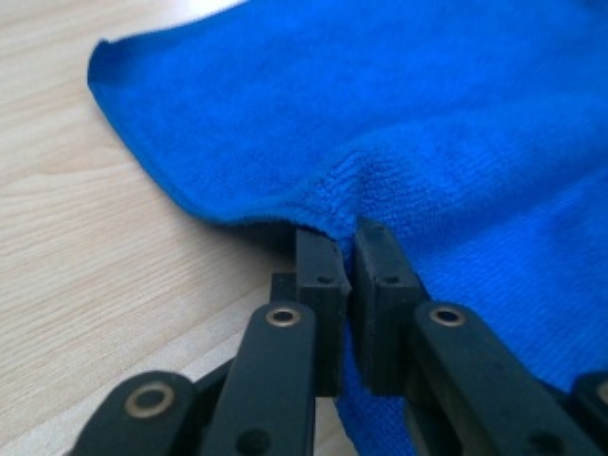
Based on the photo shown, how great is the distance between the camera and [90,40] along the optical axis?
0.236 meters

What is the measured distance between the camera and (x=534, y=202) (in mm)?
166

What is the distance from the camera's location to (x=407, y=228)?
0.417 feet

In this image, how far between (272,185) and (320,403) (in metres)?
0.092

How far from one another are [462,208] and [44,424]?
0.484 ft

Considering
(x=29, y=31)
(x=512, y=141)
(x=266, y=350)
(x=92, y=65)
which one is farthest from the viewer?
(x=29, y=31)

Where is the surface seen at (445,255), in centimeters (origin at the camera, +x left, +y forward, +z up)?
(-5.1, 14.8, -1.0)

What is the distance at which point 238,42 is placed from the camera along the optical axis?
0.746ft

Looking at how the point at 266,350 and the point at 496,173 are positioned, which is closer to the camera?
the point at 266,350

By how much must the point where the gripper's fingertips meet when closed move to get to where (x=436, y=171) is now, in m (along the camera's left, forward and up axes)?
(-0.034, 0.018, 0.024)

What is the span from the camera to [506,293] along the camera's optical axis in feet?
0.461

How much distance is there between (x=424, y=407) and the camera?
0.070 m

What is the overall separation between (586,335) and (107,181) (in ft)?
0.618

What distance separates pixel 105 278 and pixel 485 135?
0.499 ft

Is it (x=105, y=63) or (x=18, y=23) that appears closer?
(x=105, y=63)

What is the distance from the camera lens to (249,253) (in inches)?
6.26

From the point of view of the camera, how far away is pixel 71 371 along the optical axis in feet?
0.435

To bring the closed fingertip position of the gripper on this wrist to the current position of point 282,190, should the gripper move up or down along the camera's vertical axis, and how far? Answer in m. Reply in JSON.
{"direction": "up", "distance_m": 0.022}

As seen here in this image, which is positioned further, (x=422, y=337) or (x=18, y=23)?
(x=18, y=23)

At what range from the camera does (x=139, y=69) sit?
0.215 meters

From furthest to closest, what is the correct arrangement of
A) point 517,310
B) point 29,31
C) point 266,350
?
point 29,31
point 517,310
point 266,350

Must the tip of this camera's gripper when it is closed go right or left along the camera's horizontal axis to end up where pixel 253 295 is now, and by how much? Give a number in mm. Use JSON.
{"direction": "left", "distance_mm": 27}

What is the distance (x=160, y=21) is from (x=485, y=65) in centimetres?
19.2

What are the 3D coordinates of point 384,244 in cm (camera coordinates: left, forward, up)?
(-1.8, 9.5, -0.4)

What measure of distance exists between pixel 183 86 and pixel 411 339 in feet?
0.604

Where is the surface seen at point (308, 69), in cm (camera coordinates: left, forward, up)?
(-0.2, 21.9, 8.5)

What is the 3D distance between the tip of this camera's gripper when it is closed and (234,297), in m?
0.052
